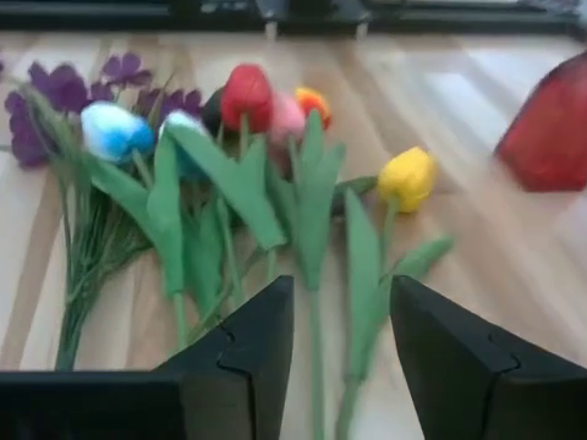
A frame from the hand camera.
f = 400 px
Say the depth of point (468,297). 21.3 cm
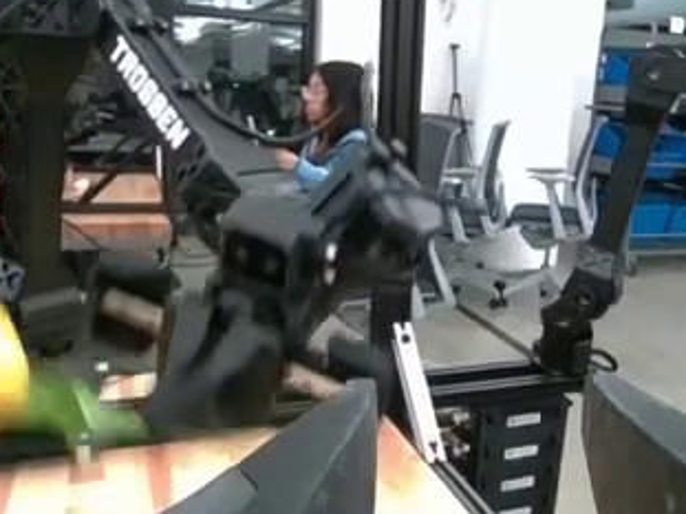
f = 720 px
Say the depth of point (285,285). 40.3 cm
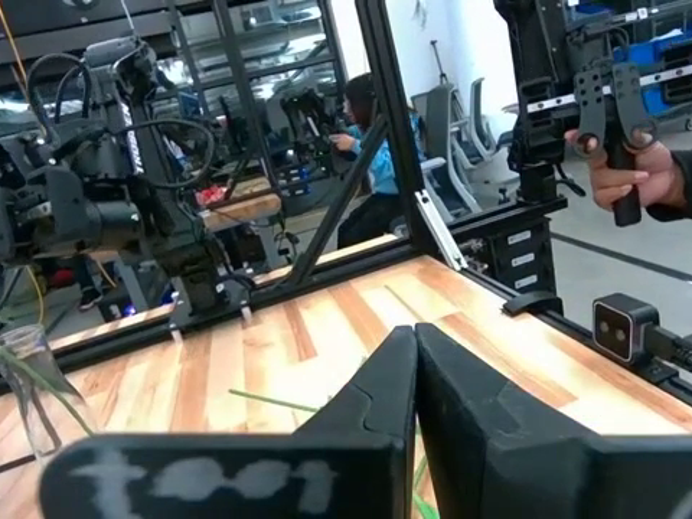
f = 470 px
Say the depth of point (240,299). 72.4 cm
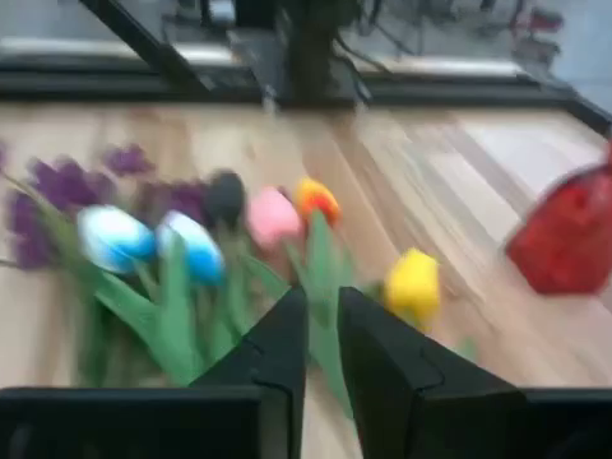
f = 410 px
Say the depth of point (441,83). 54.7 cm
